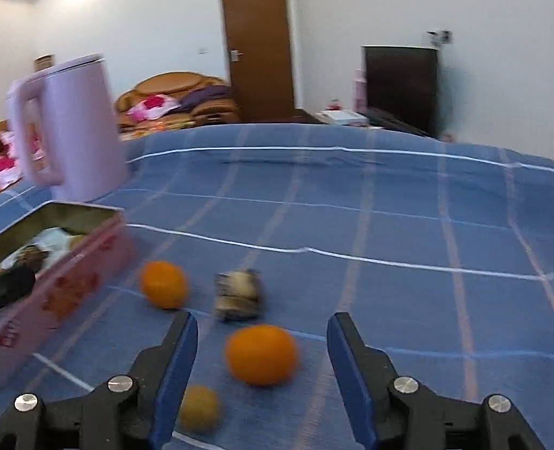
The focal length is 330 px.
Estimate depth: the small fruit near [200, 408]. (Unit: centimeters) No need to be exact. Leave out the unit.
14

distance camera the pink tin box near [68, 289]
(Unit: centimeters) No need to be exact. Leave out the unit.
22

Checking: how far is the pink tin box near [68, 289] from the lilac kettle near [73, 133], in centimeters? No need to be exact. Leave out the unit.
28

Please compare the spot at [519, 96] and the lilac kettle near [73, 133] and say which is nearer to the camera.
lilac kettle near [73, 133]

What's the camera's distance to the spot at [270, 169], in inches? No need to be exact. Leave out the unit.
17

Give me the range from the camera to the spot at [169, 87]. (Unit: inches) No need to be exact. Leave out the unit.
138

